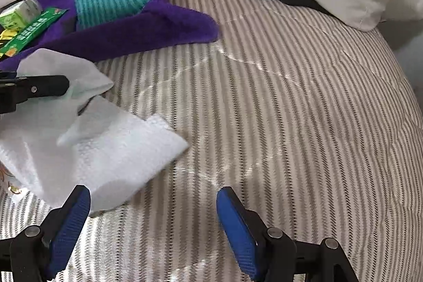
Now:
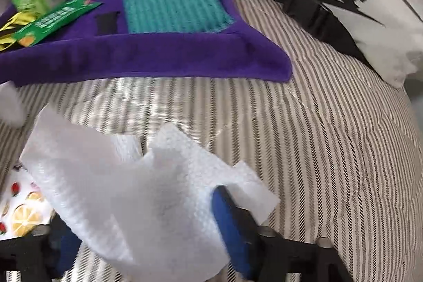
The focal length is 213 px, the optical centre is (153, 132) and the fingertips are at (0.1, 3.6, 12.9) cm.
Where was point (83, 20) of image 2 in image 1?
[52, 27]
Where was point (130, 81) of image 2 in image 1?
[84, 68]
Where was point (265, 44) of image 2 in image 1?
[181, 14]
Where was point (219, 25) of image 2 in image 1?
[141, 8]
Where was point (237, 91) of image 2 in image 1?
[161, 58]
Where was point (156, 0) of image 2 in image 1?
[96, 1]
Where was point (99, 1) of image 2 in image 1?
[65, 9]
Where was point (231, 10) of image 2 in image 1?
out of view
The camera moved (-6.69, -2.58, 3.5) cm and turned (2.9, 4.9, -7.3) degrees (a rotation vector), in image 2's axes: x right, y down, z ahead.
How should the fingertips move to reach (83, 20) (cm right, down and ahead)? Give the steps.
Same point in image 1: (52, 27)
Lens distortion: too large to triangulate
Estimated depth: about 22.8 cm
Right of the camera: about -8.7 cm
Down from the camera: about -13.9 cm
From the fingertips = (right, down, depth) - fingertips = (-8.7, -13.9, 22.8) - (0.1, 3.6, 12.9) = (-8.8, -17.5, 9.9) cm
Between the fingers? no
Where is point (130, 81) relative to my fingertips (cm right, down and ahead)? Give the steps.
Same point in image 1: (84, 68)
Lens distortion: too large to triangulate
Estimated depth: about 17.3 cm
Right of the camera: about -1.9 cm
Down from the camera: about -4.3 cm
From the fingertips = (right, down, depth) - fingertips = (-1.9, -4.3, 17.3) - (0.1, 3.6, 12.9) = (-2.0, -7.9, 4.4) cm
Between the fingers? no
